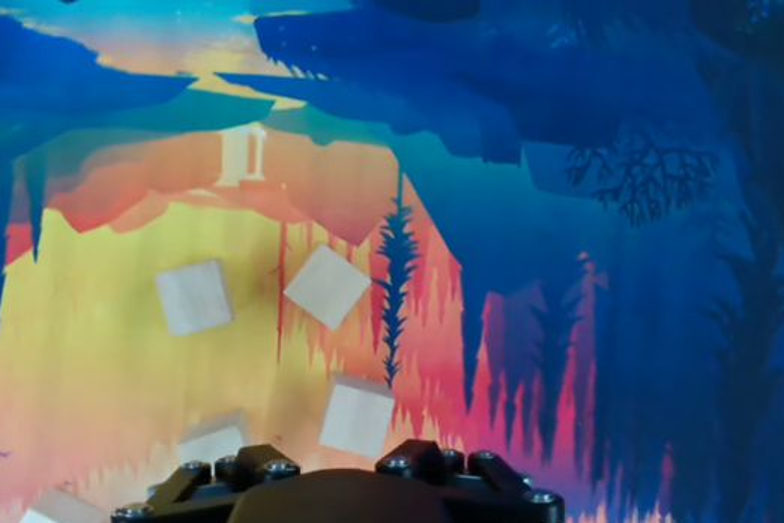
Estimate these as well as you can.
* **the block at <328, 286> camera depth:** 31.9 cm
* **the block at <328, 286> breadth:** 3.0 cm
